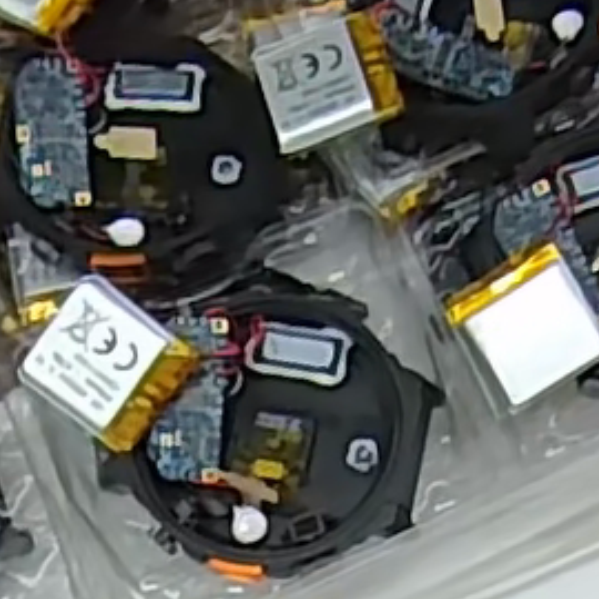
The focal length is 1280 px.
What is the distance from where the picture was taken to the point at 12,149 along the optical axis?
245mm

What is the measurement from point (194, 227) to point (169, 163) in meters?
0.02

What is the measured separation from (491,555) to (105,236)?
0.09m

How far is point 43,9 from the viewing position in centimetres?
24.7

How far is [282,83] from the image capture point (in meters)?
0.23

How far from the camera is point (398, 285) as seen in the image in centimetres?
24.0

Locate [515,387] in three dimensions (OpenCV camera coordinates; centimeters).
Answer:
(3.7, 1.5, 21.5)

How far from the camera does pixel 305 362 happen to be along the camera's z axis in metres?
0.22

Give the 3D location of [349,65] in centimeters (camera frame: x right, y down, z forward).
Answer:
(0.9, -4.1, 23.2)

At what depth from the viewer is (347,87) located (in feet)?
0.76

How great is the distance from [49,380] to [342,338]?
50 millimetres

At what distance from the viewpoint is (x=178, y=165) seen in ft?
0.82

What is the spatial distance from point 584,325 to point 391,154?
0.05m

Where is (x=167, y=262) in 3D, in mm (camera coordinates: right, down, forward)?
(-23, -6, 233)

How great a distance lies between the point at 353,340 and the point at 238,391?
2.2 centimetres

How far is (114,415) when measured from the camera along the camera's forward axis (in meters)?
0.22

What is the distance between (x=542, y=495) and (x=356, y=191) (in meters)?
0.07

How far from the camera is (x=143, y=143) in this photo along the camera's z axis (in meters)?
0.24
